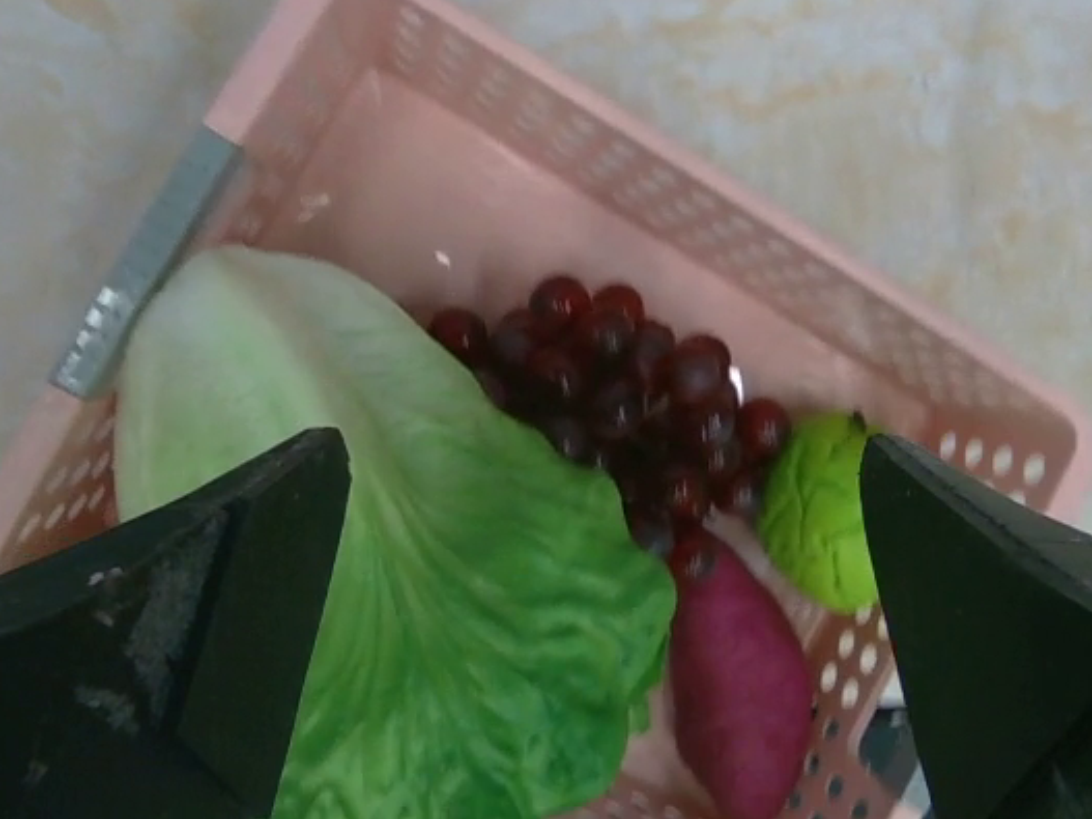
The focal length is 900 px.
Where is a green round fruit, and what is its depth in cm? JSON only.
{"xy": [811, 523], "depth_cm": 30.7}
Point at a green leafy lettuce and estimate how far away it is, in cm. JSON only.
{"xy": [500, 602], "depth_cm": 20.8}
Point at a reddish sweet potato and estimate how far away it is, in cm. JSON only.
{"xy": [738, 664], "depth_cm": 31.4}
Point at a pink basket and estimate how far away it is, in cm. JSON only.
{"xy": [403, 154], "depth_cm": 32.9}
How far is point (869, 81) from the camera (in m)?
0.370
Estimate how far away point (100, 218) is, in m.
0.310
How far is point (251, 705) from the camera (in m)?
0.111
